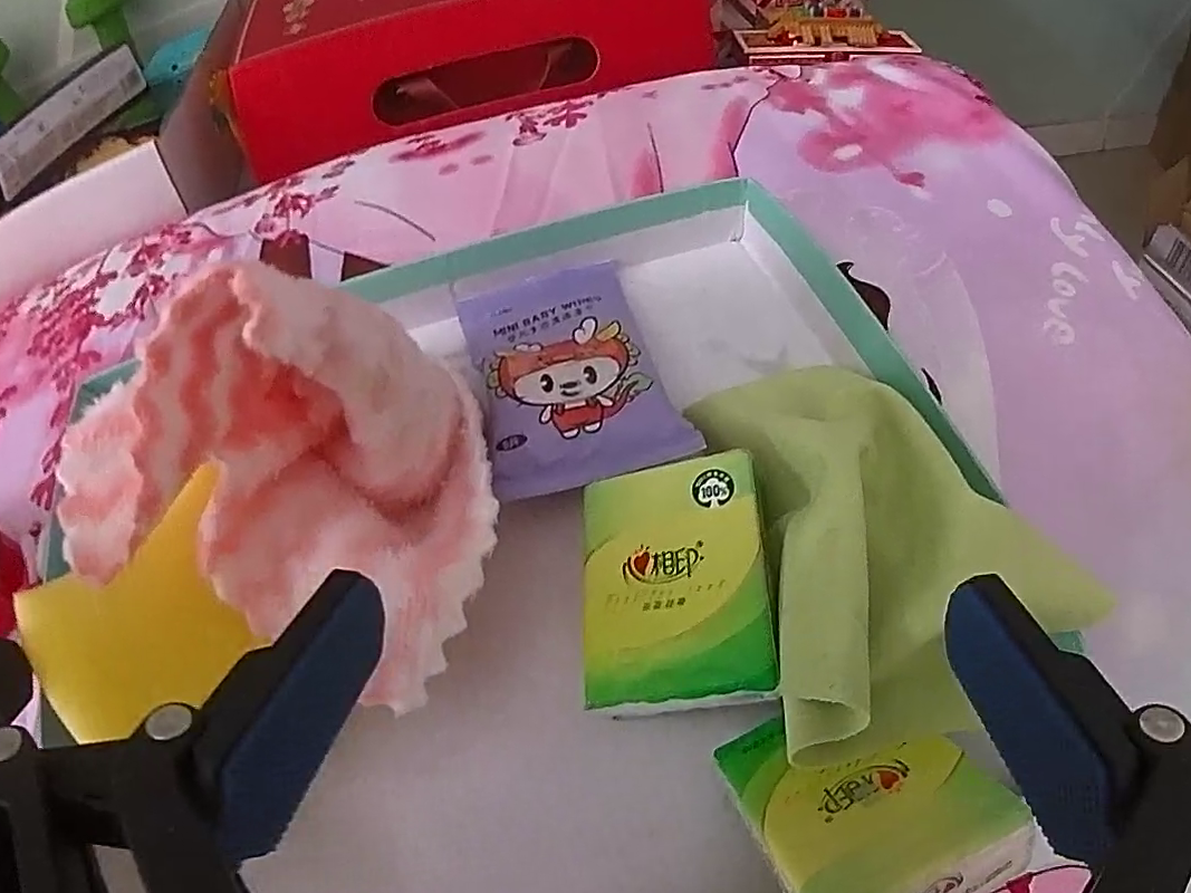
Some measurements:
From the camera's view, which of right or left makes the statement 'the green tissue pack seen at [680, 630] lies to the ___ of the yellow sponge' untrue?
left
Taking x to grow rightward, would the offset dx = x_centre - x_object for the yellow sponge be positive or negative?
positive
